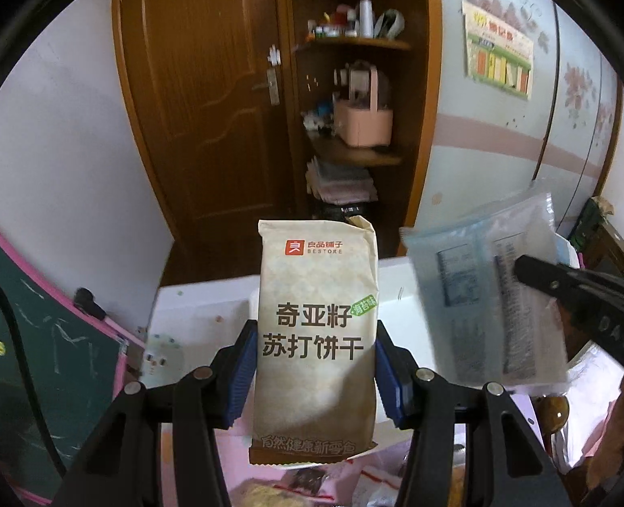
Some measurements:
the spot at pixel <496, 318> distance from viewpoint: 132 millimeters
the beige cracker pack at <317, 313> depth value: 106 millimeters
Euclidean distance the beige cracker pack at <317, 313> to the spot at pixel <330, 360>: 21 millimeters
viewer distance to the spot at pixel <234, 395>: 66 millimeters
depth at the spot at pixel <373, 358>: 97 millimeters
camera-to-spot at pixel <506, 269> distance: 125 millimeters
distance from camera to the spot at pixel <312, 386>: 93 millimeters
